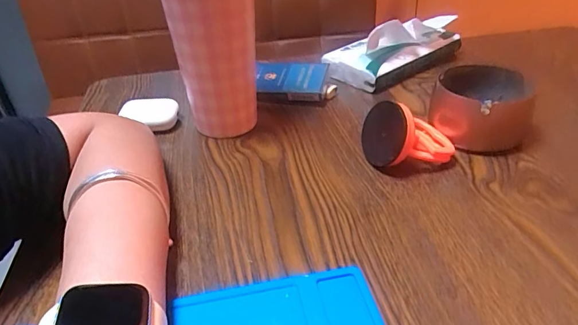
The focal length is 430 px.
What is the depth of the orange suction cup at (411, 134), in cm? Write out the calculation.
Opposite edges: (361, 144), (454, 145)
True size ≈ 8.0 cm
Apparent size = √((454 − 361)² + (145 − 144)²) = 93 px
Distance = focal length × true size ÷ apparent size = 430 × 8.0 ÷ 93 = 37.0 cm
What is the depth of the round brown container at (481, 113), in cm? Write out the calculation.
Opposite edges: (429, 108), (533, 108)
True size ≈ 9.5 cm
Apparent size = 533 − 429 = 104 px
Distance = focal length × true size ÷ apparent size = 430 × 9.5 ÷ 104 = 39.3 cm
